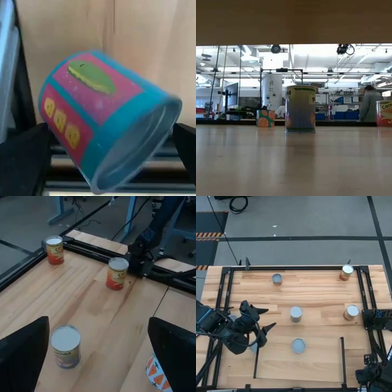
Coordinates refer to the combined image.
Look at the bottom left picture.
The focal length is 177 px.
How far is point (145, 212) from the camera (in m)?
3.369
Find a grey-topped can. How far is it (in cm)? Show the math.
Position in the image: (66, 345)
Endpoints: (52, 347), (79, 347)
Size in the image = 79 − 52 = 27 px
Real size ≈ 6.0 cm
Depth = focal length × real size / size in the image = 177 × 6.0 / 27 = 39.3 cm
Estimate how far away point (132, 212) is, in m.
2.562
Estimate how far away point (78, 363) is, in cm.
45.7
